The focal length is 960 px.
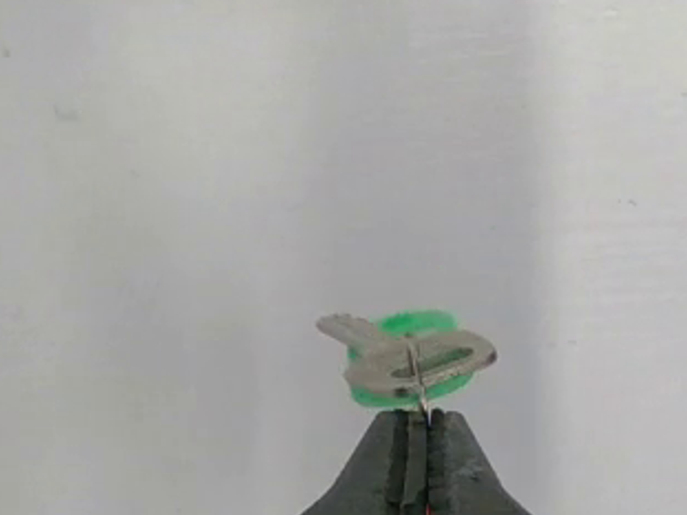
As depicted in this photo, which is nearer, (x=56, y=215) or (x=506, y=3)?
(x=506, y=3)

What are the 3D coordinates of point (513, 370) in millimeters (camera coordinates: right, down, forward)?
(54, 36, 298)

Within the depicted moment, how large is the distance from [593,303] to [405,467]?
0.190 m

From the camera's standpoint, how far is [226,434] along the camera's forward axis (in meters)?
0.315

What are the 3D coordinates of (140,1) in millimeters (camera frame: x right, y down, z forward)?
(-56, -71, 279)

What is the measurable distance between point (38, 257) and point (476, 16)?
150 mm

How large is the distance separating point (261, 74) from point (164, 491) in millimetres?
142

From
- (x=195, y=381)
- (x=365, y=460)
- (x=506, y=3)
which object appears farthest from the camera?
(x=195, y=381)

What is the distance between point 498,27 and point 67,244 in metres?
0.144

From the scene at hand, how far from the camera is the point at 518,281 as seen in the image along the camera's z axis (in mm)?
290

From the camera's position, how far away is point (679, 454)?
30.1 centimetres

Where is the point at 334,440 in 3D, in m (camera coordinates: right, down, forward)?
(-0.002, 0.060, 0.312)

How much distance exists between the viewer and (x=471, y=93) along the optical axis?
27.6cm

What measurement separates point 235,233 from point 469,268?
71mm

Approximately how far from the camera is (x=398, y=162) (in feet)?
0.932

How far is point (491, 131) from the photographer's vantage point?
279mm

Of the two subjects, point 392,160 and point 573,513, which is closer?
point 392,160

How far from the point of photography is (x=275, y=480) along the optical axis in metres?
0.318

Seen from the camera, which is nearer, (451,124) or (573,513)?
(451,124)

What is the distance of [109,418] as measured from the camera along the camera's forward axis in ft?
1.042

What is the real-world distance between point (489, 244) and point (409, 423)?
16.1 centimetres

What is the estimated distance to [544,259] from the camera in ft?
0.943

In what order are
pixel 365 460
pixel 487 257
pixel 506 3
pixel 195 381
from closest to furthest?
pixel 365 460 < pixel 506 3 < pixel 487 257 < pixel 195 381
